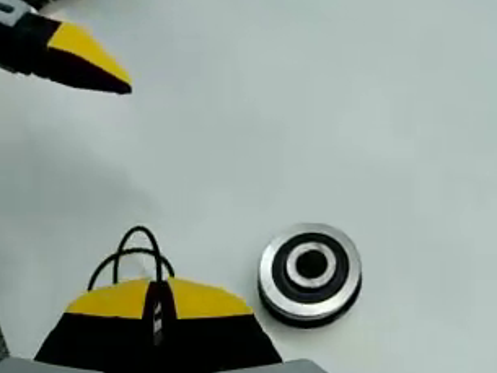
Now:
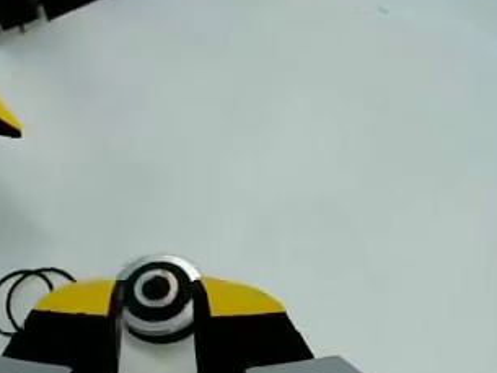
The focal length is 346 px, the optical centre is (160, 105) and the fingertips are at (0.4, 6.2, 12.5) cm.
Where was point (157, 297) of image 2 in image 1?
[314, 274]
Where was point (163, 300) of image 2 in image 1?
[321, 278]
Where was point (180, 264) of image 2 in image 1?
[332, 236]
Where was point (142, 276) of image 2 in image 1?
[294, 249]
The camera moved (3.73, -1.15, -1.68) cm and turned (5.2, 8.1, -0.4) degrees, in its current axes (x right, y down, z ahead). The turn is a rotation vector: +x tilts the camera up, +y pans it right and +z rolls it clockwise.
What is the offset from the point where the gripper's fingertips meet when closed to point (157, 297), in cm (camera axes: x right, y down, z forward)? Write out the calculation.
In image 1: (314, 274)
Lens distortion: too large to triangulate
Estimated depth ≈ 13.4 cm
Right of the camera ≈ -0.1 cm
Down from the camera ≈ 8.3 cm
Offset = (right, down, depth) - fingertips = (-0.1, 8.3, 13.4) - (0.4, 6.2, 12.5) = (-0.5, 2.1, 0.9) cm
Between the fingers? no
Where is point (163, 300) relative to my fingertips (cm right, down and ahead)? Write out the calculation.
In image 1: (321, 278)
Lens distortion: too large to triangulate
Estimated depth ≈ 13.1 cm
Right of the camera ≈ 0.2 cm
Down from the camera ≈ 8.3 cm
Offset = (right, down, depth) - fingertips = (0.2, 8.3, 13.1) - (0.4, 6.2, 12.5) = (-0.2, 2.1, 0.6) cm
Between the fingers? no
